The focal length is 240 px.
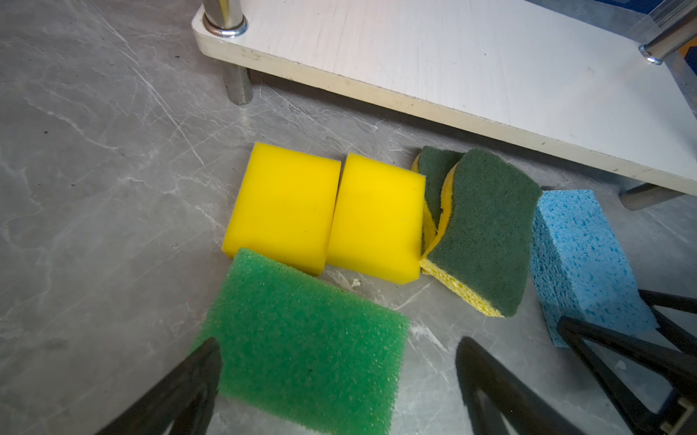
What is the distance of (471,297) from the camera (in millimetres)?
174

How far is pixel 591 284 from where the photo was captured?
0.205 meters

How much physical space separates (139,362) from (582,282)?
33.4 cm

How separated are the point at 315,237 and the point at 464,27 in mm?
242

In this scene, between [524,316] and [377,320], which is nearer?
[377,320]

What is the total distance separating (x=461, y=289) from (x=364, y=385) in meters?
0.090

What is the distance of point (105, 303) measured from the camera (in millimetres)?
160

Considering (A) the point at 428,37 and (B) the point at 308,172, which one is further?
(A) the point at 428,37

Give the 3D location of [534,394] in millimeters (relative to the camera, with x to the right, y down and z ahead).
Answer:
(53, 46, 66)

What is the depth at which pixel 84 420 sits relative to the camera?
0.139 metres

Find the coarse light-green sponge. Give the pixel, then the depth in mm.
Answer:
[305,339], 138 mm

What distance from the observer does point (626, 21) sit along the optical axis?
0.485 meters

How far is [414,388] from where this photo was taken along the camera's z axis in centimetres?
17.9

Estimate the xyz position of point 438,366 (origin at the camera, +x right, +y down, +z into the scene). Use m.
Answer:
(0.076, 0.110, 0.187)

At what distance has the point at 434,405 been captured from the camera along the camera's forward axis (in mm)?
177

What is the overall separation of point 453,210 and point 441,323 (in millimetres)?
88

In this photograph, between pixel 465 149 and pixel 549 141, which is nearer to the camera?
pixel 549 141

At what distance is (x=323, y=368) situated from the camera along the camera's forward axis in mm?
135
